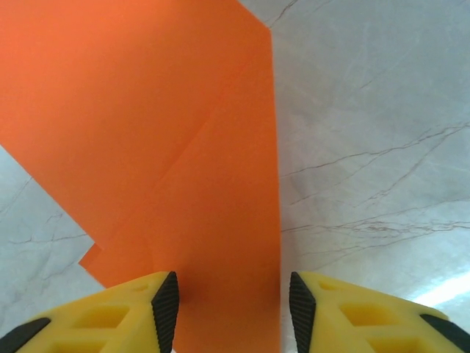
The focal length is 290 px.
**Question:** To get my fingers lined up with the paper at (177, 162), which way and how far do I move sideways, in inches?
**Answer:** Left by 1.0 inches

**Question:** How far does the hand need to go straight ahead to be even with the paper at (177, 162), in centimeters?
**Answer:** 5.1 centimeters

